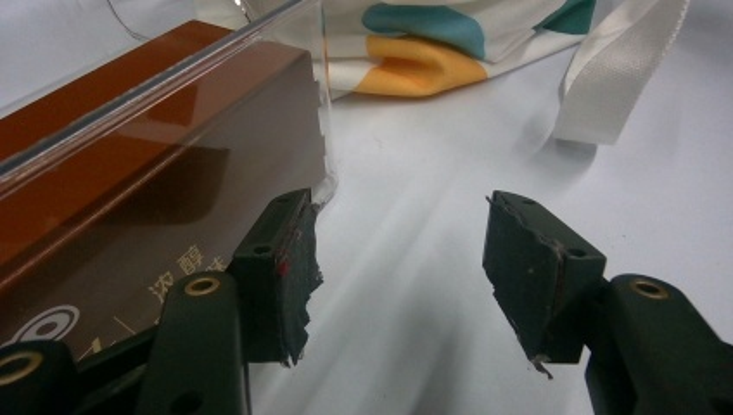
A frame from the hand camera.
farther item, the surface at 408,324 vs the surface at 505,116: The surface at 505,116.
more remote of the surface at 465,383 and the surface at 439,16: The surface at 439,16.
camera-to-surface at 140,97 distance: 64 mm.
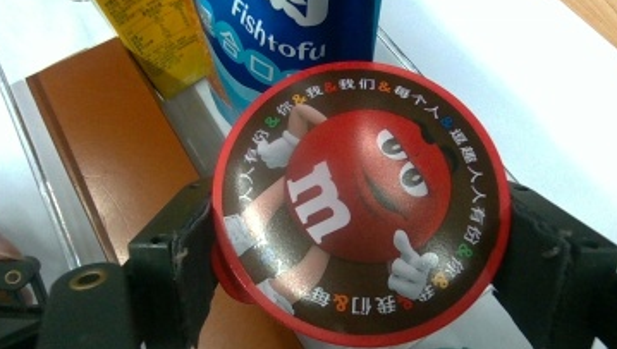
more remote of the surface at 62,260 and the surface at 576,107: The surface at 576,107.
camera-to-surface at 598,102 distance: 244 mm.
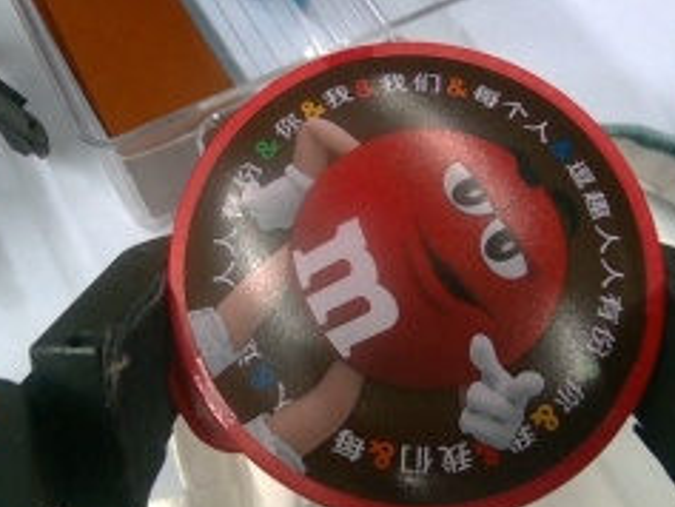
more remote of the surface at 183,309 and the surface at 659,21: The surface at 659,21.
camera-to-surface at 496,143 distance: 86 mm.
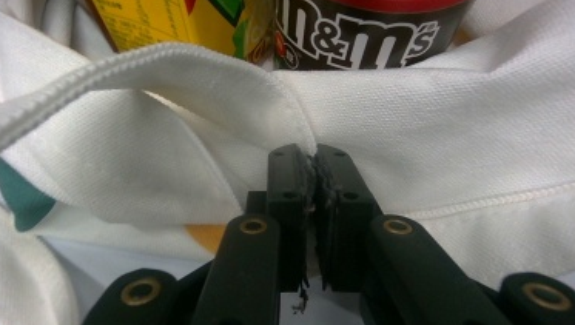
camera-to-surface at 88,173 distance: 75 mm.
